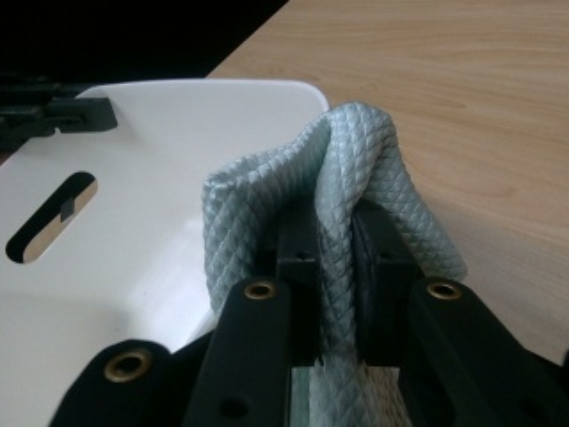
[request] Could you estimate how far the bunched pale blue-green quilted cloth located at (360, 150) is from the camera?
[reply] Around 9.7 centimeters
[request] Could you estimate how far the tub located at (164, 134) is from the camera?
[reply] Around 29.5 centimeters
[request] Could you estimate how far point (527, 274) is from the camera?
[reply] Around 20.4 centimeters
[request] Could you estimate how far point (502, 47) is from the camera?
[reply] Around 31.8 centimeters
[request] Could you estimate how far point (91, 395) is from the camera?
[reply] Around 5.2 centimeters
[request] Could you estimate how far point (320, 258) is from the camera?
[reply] Around 8.9 centimeters
